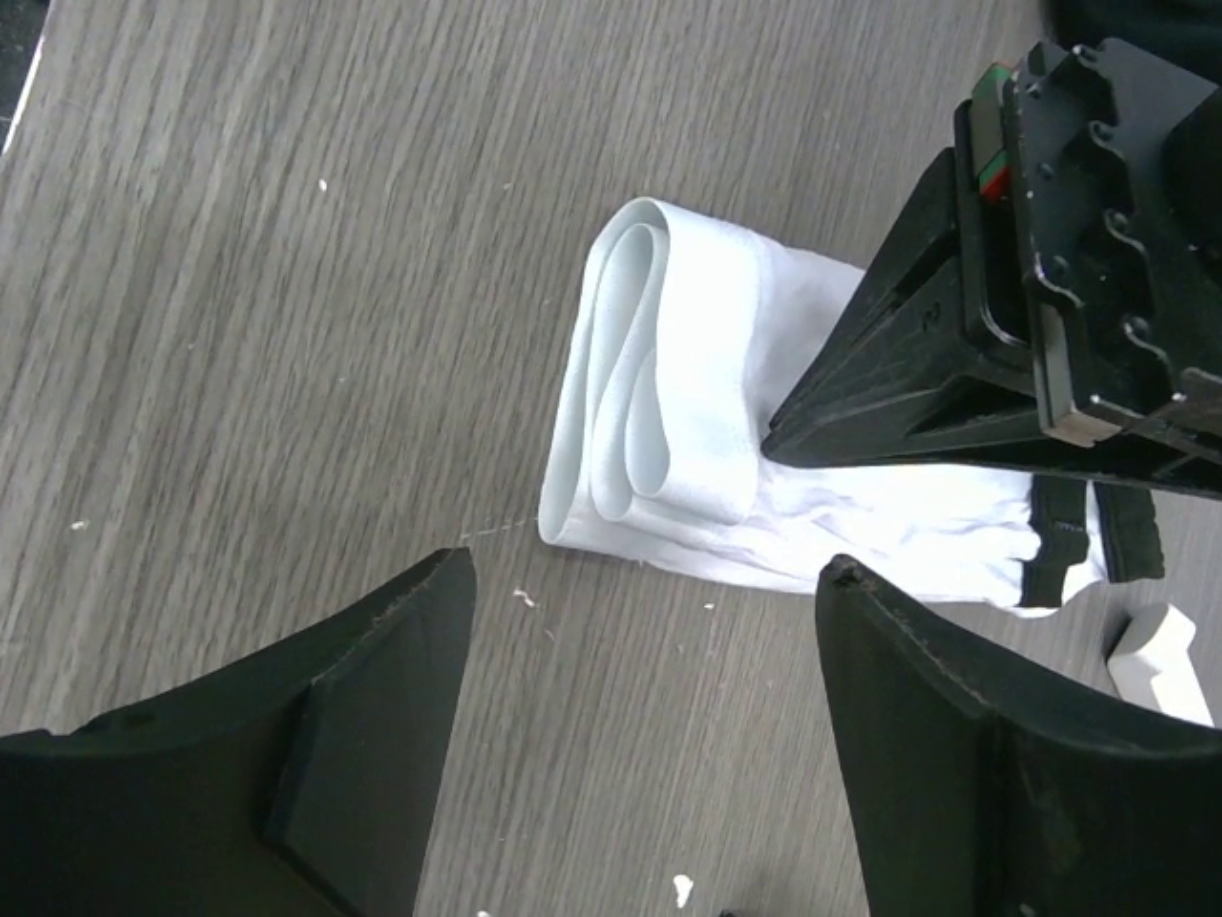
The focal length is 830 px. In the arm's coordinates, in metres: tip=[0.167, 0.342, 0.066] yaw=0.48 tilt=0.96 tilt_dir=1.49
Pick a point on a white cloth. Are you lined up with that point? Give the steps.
White cloth: pixel (713, 306)
Where the gripper would land if it went straight down: (503, 528)
Gap right in the image ≈ 0.039 m
Gap up in the image ≈ 0.049 m
Image right, in the arm's axes = (cos(yaw), sin(yaw)) = (cos(0.48), sin(0.48)) = (0.887, 0.462)
Image up, in the arm's axes = (-sin(yaw), cos(yaw)) = (-0.462, 0.887)
Move = gap right · image right + gap up · image up = 0.039 · (0.887, 0.462) + 0.049 · (-0.462, 0.887) = (0.012, 0.061) m
Goal = tip + move = (0.167, 0.342) + (0.012, 0.061) = (0.179, 0.403) m
Distance to move = √(0.012² + 0.061²) = 0.062 m
Lined up (within 0.02 m)? 0.062 ≥ 0.02, so no
